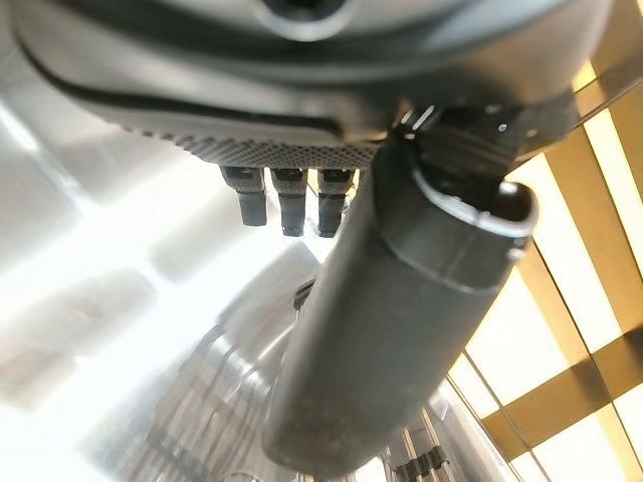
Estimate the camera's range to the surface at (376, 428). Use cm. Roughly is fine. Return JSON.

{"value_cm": 7}

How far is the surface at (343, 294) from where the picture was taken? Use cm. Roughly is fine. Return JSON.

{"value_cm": 6}

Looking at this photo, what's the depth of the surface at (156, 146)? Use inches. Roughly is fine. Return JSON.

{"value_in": 15}

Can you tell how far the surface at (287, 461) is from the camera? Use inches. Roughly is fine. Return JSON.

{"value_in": 3}

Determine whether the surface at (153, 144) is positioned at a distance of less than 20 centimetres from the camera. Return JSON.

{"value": false}

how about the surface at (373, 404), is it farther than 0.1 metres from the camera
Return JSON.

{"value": false}

